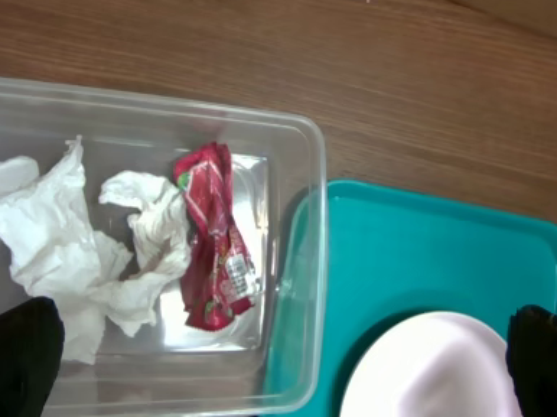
### How far does the TCP still need to travel forward to reach the level of the red wrapper at (220, 279)?
1. 12 cm 2. 34 cm 3. 7 cm 4. 20 cm
4.

### how much to nudge the hand left or right for the red wrapper at (220, 279)
1. 5 cm to the right 2. 5 cm to the left
2.

